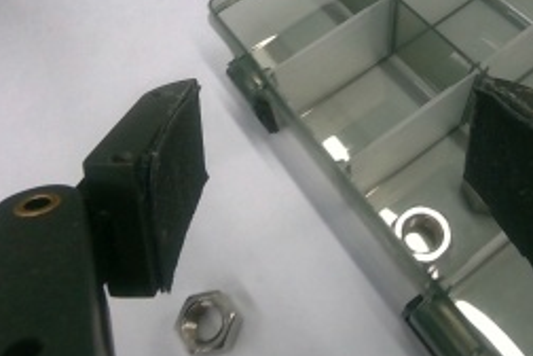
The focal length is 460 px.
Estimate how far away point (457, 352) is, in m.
0.134
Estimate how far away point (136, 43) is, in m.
0.249
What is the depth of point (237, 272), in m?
0.184
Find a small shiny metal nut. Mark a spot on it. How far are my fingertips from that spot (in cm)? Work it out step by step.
Where the fingertips would meet: at (340, 151), depth ≈ 11.2 cm
Small shiny metal nut: at (210, 308), depth ≈ 17.7 cm
Ahead = object depth − fingertip depth = 17.7 − 11.2 = 6.5 cm
Right of the fingertips ≈ -4.5 cm
Down from the fingertips ≈ 6.4 cm
Distance = √(ahead² + right² + down²) = √(6.5² + (-4.5)² + 6.4²) = 10.2 cm
